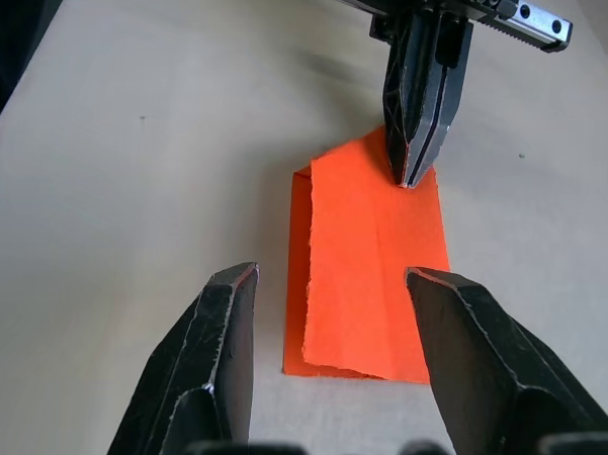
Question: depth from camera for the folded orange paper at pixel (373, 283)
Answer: About 155 mm.

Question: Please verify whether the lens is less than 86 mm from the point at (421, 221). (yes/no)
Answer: No.

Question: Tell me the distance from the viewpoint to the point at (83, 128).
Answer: About 150 mm.

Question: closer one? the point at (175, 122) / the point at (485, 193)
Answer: The point at (175, 122).

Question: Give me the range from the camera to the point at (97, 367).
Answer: About 117 mm.

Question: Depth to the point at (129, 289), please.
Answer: About 131 mm.

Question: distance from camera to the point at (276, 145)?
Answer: About 179 mm.

